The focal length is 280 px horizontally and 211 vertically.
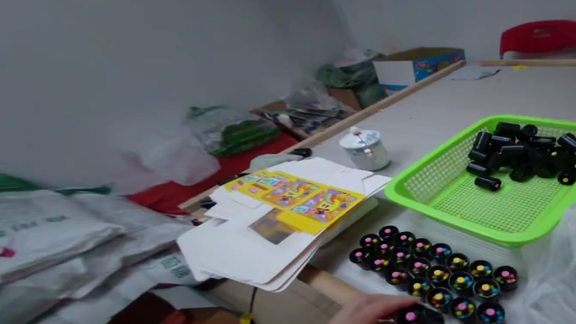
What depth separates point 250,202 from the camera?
59.0 centimetres

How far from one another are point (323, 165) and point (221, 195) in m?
0.200

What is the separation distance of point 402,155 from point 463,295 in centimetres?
45.4

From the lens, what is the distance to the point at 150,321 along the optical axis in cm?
141.7

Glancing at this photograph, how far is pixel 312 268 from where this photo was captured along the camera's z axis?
430mm

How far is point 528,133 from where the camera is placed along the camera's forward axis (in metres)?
0.399

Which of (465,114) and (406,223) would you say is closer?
(406,223)

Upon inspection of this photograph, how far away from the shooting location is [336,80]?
2.068 m

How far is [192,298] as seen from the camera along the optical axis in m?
1.293

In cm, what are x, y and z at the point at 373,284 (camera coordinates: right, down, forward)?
(9.3, 22.1, 36.5)

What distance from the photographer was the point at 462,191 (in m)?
0.430

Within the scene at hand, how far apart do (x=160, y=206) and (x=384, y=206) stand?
133.9 cm

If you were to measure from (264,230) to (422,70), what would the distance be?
1517 millimetres

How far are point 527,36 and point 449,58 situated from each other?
0.433 m

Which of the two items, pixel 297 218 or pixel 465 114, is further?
pixel 465 114

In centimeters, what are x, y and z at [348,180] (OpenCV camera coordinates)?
(8.8, 3.7, 51.6)

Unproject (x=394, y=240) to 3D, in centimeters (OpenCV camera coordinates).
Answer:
(12.7, 14.4, 38.0)

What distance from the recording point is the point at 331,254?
1.499 ft

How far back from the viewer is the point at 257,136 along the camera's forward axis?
173.0 centimetres

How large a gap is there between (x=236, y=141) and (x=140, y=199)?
1.706 feet
